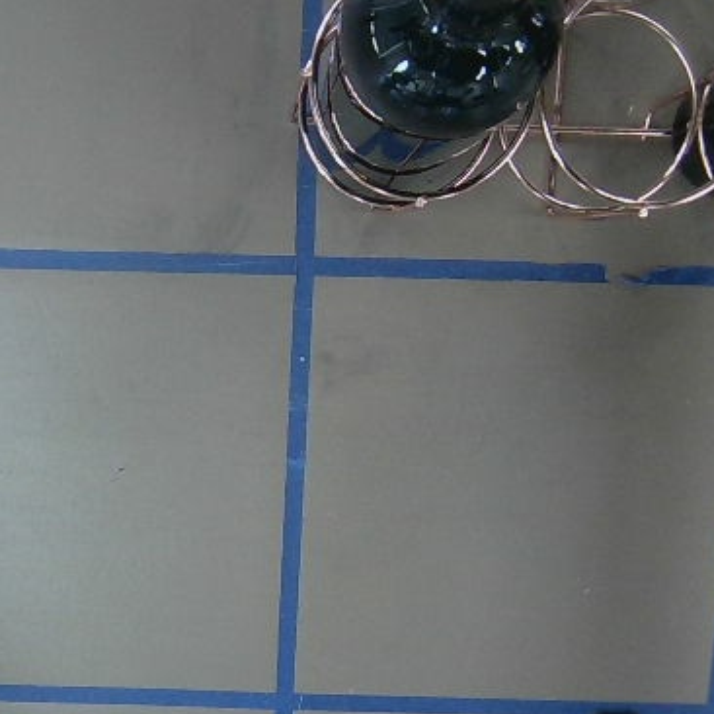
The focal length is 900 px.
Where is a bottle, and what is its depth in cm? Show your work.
Location: (449, 34)
Edge pixels: (340, 38), (558, 38)
Size in pixels = 558 - 340 = 218 px
Real size: about 6.9 cm
Depth = focal length * real size / size in pixels = 900 * 6.9 / 218 = 28.5 cm
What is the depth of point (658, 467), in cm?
47.4
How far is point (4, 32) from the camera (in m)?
0.442
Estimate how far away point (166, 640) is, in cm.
49.4
